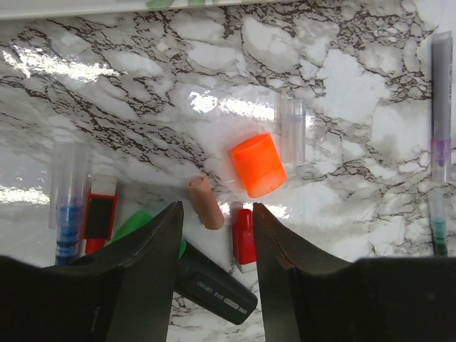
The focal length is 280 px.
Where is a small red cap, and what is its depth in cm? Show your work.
Pixel: (243, 228)
Opposite edges: (240, 209), (245, 263)
Size in pixels = √((245 - 240)² + (263 - 209)²) = 54 px
Real size ≈ 3.4 cm
Distance from the camera = focal length × real size / size in pixels = 280 × 3.4 / 54 = 17.6 cm
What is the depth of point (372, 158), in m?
0.210
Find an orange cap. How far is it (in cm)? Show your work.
Pixel: (255, 158)
Opposite edges: (248, 140), (269, 192)
Size in pixels = √((269 - 248)² + (192 - 140)²) = 56 px
Real size ≈ 3.3 cm
Distance from the camera = focal length × real size / size in pixels = 280 × 3.3 / 56 = 16.5 cm
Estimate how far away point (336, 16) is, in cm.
17.0
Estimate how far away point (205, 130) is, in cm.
15.7
